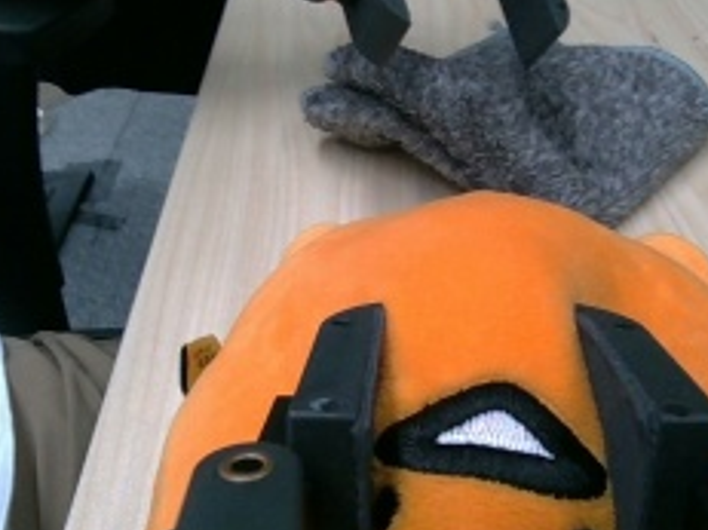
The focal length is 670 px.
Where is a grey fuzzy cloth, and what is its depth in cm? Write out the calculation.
Location: (571, 133)
Opposite edges: (328, 60), (693, 152)
Size in the image = sqrt((693 - 328)^2 + (152 - 60)^2) = 376 px
Actual size: about 16.5 cm
Distance from the camera = focal length * actual size / size in the image = 670 * 16.5 / 376 = 29.4 cm
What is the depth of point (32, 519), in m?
0.293
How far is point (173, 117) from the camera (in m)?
1.606
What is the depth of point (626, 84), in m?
0.307
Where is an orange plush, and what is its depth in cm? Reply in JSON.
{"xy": [479, 265], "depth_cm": 9.9}
